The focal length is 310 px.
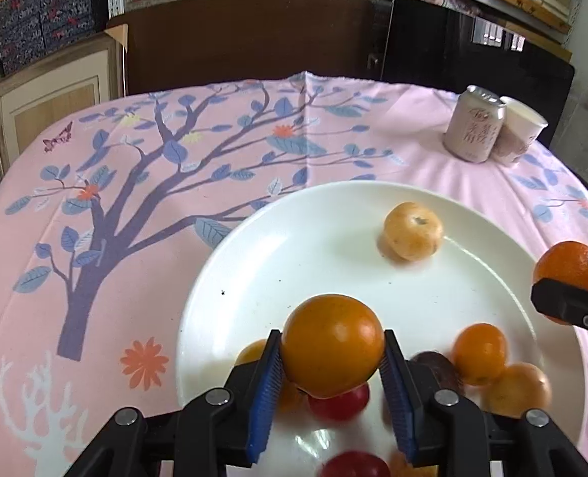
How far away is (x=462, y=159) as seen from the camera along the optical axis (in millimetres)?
350

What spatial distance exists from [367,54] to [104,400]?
3.768ft

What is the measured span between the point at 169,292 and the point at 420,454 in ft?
0.605

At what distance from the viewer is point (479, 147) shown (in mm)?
328

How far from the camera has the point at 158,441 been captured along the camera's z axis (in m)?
0.062

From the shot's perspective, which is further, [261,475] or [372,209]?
[372,209]

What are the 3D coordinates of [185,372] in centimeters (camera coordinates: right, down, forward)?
(-5.3, 6.1, 13.0)

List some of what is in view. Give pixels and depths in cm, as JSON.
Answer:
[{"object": "glossy white round plate", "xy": [214, 314], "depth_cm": 16.4}, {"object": "smooth yellow-orange fruit", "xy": [332, 344], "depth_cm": 9.4}]

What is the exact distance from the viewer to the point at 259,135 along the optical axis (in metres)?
0.347

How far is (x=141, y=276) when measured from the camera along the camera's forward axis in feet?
0.677

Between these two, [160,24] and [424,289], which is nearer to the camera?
[424,289]

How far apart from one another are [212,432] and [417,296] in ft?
0.569

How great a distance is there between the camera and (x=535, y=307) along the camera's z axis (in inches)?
4.64

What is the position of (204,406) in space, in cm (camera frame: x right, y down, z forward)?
(-2.5, 4.3, 7.0)

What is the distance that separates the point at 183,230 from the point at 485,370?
23.0cm

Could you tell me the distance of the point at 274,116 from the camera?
1.221 feet

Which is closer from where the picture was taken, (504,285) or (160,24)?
(504,285)

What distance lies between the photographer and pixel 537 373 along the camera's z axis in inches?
4.73
